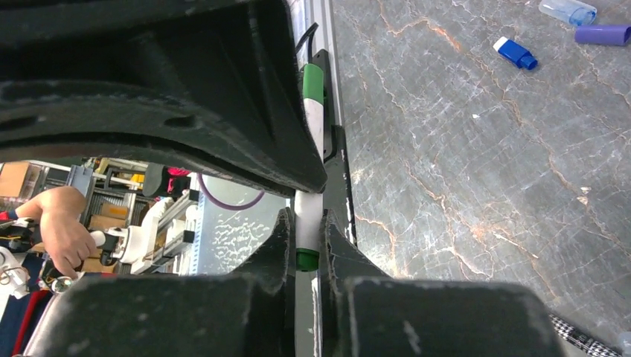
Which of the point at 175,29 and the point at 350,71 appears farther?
the point at 350,71

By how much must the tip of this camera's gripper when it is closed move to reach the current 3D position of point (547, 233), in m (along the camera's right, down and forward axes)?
(0.168, 0.022, 0.078)

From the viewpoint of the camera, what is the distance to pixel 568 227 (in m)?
0.219

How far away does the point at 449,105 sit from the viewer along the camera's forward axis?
0.317m

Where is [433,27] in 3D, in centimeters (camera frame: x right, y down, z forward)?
(13.4, -17.1, 35.9)

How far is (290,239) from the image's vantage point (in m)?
0.105

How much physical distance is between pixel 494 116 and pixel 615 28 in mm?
91

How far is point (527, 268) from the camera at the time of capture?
0.232m

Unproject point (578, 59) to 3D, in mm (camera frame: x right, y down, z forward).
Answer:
(199, -90, 240)

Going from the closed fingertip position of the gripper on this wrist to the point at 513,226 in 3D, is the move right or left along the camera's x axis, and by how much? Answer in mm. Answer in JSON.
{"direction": "right", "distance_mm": 155}

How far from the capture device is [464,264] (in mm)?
267

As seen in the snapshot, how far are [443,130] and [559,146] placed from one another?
99 mm

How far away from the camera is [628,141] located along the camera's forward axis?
0.206m

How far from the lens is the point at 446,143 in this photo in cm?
30.8

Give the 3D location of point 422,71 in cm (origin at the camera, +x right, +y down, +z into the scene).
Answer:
(12.0, -12.0, 35.6)

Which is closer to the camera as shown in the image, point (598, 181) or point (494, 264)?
point (598, 181)

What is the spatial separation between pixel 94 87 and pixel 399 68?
0.375 m

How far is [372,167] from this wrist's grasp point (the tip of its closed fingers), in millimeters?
240

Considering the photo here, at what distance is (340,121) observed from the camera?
0.448 meters

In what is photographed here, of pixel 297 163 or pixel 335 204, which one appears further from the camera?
pixel 335 204

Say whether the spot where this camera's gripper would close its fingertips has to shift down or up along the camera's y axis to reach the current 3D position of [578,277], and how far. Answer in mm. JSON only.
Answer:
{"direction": "down", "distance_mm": 47}

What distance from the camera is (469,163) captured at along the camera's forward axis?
28.6cm

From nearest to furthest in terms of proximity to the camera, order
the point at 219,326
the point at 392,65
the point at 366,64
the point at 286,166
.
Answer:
the point at 219,326, the point at 286,166, the point at 392,65, the point at 366,64

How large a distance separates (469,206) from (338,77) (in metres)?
0.286

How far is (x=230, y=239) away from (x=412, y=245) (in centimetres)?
40.0

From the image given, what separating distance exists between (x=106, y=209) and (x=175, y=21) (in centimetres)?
390.7

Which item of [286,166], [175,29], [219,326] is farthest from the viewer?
[286,166]
